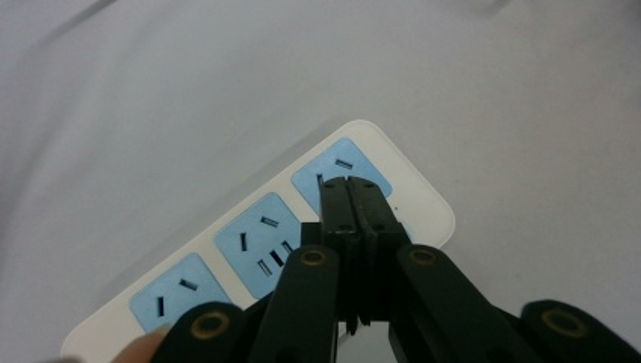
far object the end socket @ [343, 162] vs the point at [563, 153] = the point at [563, 153]
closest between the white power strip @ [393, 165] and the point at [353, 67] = the white power strip @ [393, 165]
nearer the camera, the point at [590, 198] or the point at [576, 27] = the point at [590, 198]
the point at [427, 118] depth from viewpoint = 0.188 m
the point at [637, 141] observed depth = 0.186 m
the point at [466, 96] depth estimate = 0.192 m
